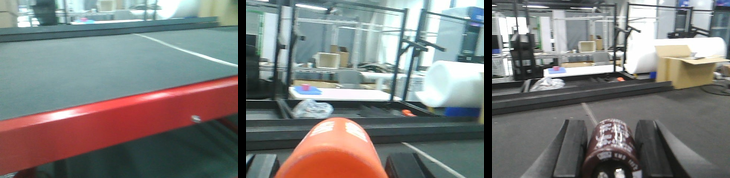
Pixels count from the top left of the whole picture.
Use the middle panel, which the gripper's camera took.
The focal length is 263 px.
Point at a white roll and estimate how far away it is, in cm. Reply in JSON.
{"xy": [453, 83], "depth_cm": 163.1}
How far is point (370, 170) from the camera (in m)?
0.101
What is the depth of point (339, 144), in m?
0.107
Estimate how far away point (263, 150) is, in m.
0.948
